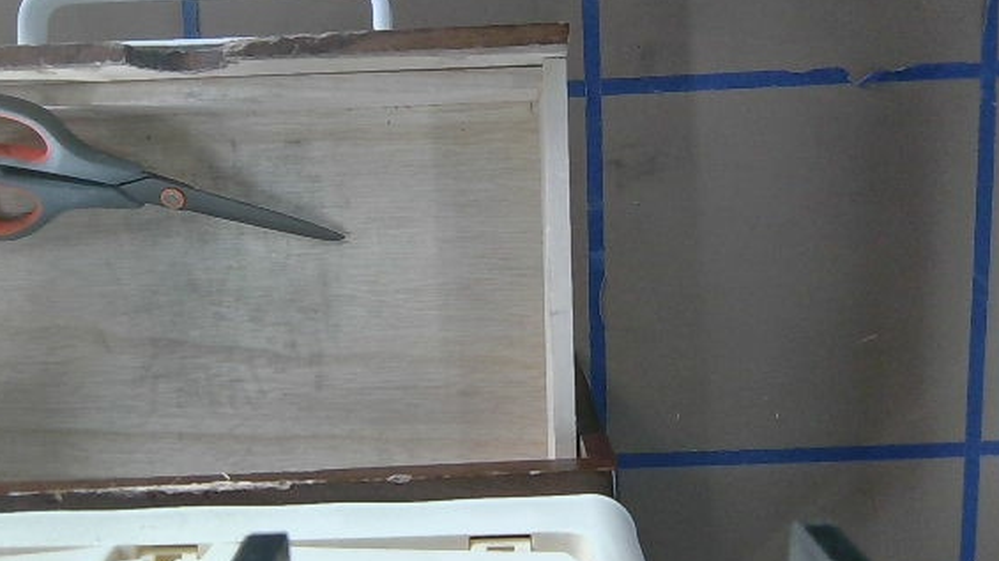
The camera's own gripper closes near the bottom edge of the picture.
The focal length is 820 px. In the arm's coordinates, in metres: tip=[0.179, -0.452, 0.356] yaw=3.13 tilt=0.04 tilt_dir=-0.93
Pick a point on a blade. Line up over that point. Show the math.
Blade: at (154, 190)
Going straight down, the gripper lands at: (515, 331)
Offset right in the image ≈ -0.166 m
Offset up in the image ≈ 0.071 m
Image right, in the arm's axes = (cos(yaw), sin(yaw)) = (cos(3.13), sin(3.13)) = (-1.000, 0.012)
Image up, in the arm's axes = (-sin(yaw), cos(yaw)) = (-0.012, -1.000)
Move = offset right × image right + offset up × image up = -0.166 × (-1.000, 0.012) + 0.071 × (-0.012, -1.000) = (0.165, -0.073) m
Target = tip + move = (0.179, -0.452) + (0.165, -0.073) = (0.344, -0.525) m
Distance to move = √(0.165² + (-0.073)²) = 0.180 m
Already lined up (within 0.02 m)? 0.180 ≥ 0.02, so no
